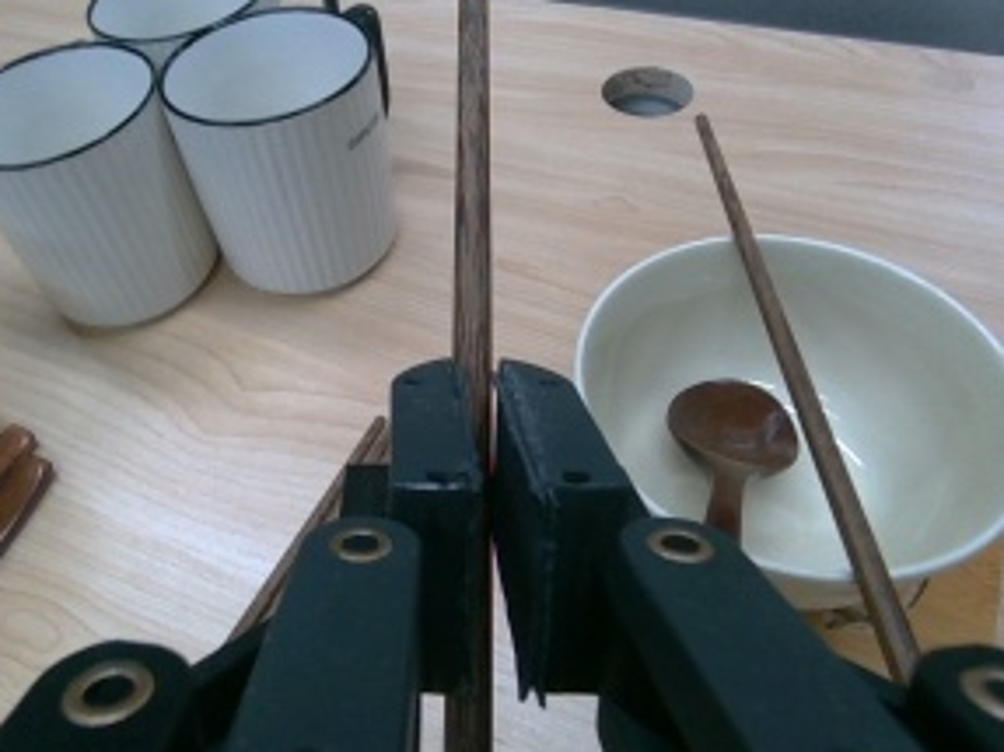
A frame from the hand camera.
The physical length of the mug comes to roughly 120 mm.
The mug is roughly 81 mm across.
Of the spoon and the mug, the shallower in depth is the spoon.
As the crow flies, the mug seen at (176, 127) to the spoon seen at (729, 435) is 230 mm.
